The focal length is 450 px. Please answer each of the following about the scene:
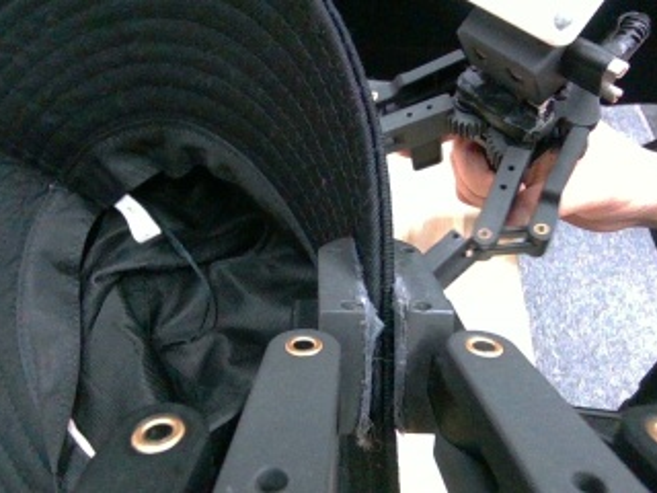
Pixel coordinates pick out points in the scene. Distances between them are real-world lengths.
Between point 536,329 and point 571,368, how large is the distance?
10.9 cm

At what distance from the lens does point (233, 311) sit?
263 millimetres

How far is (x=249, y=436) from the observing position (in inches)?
2.10

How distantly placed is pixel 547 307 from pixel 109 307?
41.95 inches

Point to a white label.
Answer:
[138,218]

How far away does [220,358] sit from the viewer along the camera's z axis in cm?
25.3

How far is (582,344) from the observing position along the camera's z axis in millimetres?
1033

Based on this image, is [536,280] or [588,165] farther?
[536,280]

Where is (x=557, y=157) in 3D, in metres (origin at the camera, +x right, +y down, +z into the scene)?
(0.102, -0.040, 0.198)

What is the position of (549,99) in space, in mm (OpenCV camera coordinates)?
(99, -66, 199)

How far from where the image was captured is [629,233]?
1.25 metres

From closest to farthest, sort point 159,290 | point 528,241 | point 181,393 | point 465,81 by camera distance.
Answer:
point 528,241 → point 465,81 → point 181,393 → point 159,290

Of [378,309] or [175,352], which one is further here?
[175,352]

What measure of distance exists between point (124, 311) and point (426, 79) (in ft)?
0.70

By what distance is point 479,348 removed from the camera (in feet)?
0.24

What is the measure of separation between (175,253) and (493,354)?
0.24 metres

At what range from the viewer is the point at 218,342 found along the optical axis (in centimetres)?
25.8

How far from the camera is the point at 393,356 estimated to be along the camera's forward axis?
0.08 meters
